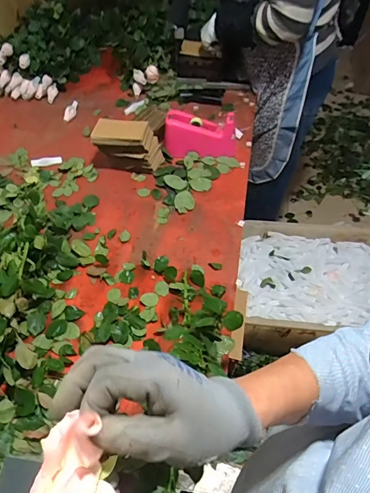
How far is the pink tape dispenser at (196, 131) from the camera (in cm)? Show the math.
Endpoints: (164, 134), (235, 134)
True size ≈ 19.8 cm
Size in pixels = 235 − 164 = 71 px
Focal length ≈ 370 px
Distance from the camera = focal length × true size ÷ size in pixels = 370 × 19.8 ÷ 71 = 103.2 cm
